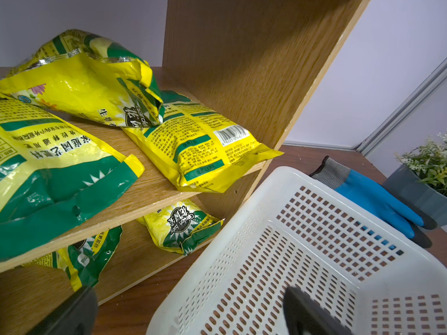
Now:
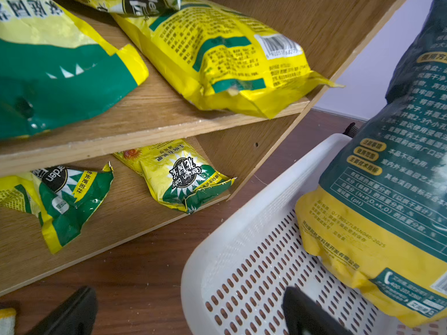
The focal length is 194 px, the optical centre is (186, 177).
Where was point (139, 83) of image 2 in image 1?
[138, 176]
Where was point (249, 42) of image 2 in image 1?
[209, 138]
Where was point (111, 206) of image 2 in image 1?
[121, 254]
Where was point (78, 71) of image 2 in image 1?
[101, 176]
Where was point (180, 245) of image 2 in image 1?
hidden
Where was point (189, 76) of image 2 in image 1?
[170, 167]
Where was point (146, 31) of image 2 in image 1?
[141, 137]
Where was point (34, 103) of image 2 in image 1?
[80, 205]
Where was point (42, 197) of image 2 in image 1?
[70, 255]
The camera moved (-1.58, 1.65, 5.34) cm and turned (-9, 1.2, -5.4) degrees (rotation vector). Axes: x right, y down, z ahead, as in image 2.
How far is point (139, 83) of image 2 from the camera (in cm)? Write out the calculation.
In image 1: (138, 176)
Lens distortion: small, but non-square pixels can throw off triangulation
Estimated depth ≈ 10.1 cm
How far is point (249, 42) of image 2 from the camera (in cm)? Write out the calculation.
In image 1: (209, 138)
Lens distortion: small, but non-square pixels can throw off triangulation
Estimated depth ≈ 11.4 cm
